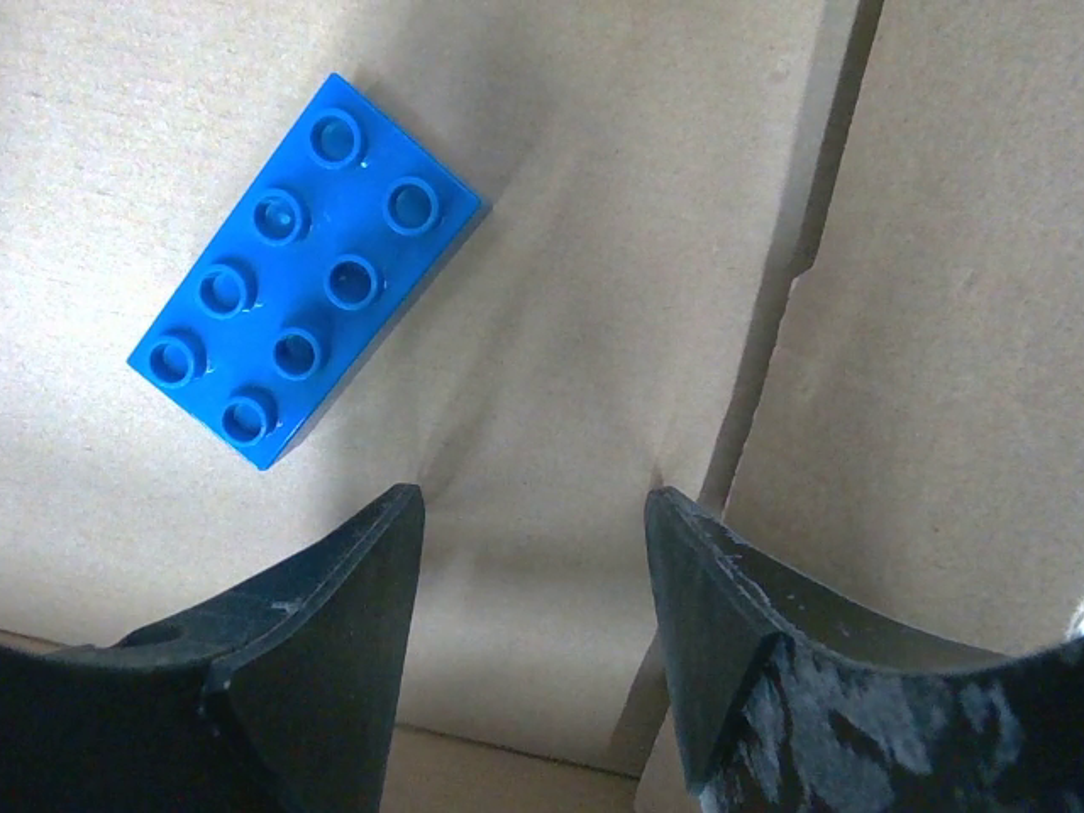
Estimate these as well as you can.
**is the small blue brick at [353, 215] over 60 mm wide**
No.

